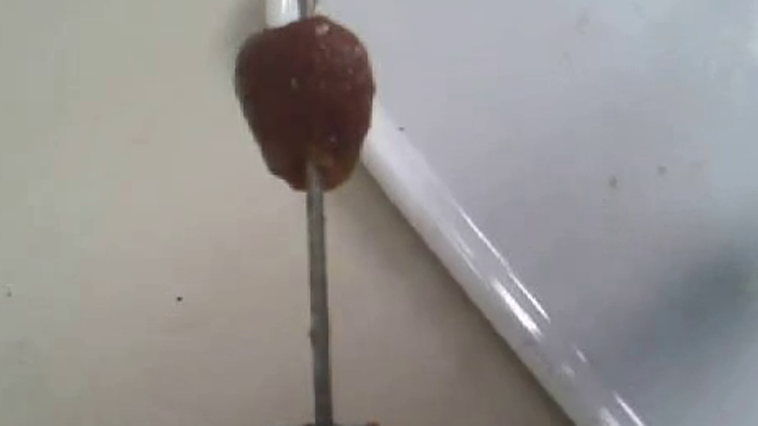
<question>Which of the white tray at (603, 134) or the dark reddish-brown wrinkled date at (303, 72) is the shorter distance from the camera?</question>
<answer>dark reddish-brown wrinkled date</answer>
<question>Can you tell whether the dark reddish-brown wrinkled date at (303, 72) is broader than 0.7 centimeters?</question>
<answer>Yes.</answer>
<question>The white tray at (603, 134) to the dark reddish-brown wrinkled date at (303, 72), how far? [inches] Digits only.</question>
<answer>7.5</answer>
